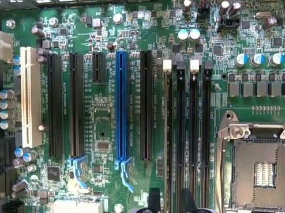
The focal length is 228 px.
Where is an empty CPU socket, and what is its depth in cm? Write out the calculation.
Location: (264, 170)
Edge pixels: (264, 209), (267, 139)
Size in pixels = √((267 − 264)² + (209 − 139)²) = 70 px
Physical size ≈ 5.8 cm
Depth = focal length × physical size / size in pixels = 228 × 5.8 / 70 = 18.9 cm
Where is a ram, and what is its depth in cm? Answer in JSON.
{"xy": [167, 136], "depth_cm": 18.7}
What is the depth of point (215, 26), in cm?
18.5
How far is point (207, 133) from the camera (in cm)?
18.6
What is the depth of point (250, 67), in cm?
18.2
